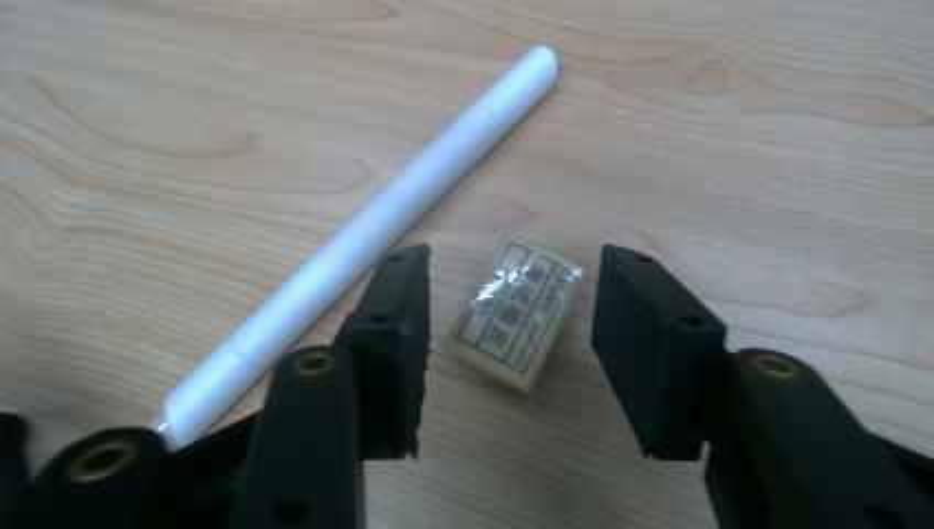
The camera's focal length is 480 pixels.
The actual length of the wrapped eraser is close to 3.2 cm.
Measured across, the wrapped eraser comes to 2.1 cm.
distance from the white pen located at (364, 236) to the wrapped eraser located at (514, 311) is roughly 4.4 cm
